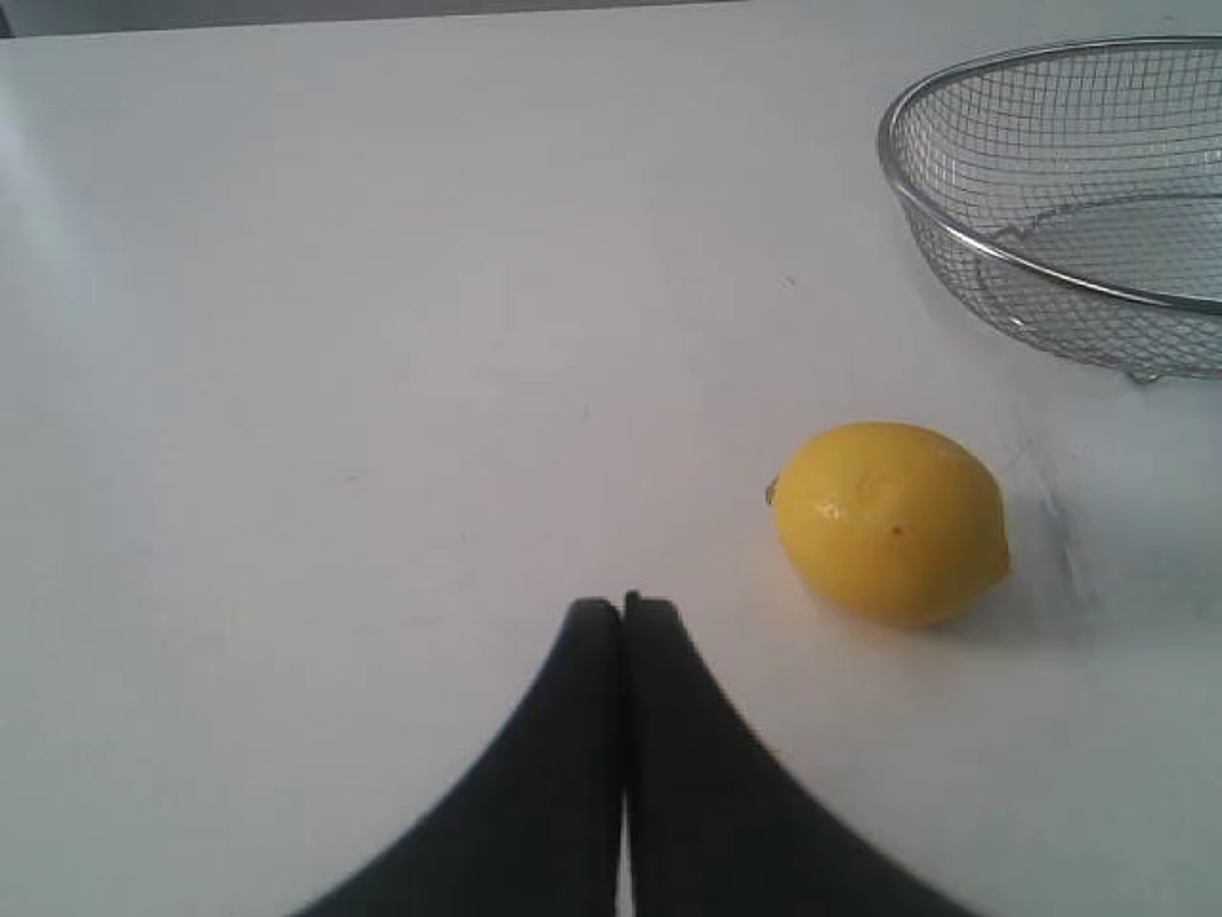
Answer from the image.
How wide is the lemon, so I know how far to open the claw?
A. 9.7cm B. 5.7cm
B.
From the camera's point of view, which is nearer: the lemon or the basket?
A. the lemon B. the basket
A.
